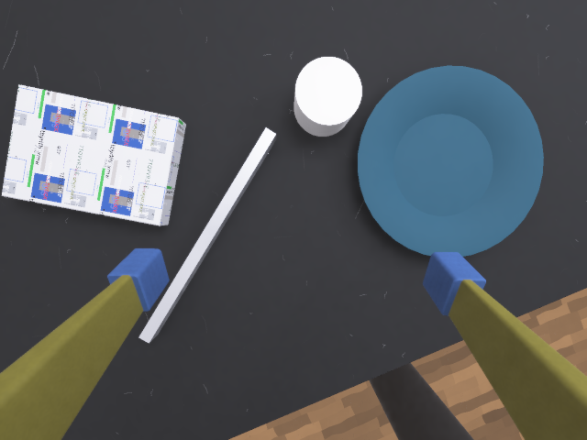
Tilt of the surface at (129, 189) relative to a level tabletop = 0°
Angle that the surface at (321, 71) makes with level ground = 0°
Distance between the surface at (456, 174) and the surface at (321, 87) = 132mm
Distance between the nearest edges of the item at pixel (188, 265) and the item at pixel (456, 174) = 65mm
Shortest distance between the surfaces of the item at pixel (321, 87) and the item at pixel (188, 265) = 22mm
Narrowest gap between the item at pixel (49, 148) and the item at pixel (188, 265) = 30mm
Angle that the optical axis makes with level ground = 87°
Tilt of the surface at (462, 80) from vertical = 78°
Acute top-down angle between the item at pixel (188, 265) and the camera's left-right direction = 58°
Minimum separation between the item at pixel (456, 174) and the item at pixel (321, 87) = 12mm
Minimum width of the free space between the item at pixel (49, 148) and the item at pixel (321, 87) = 88mm
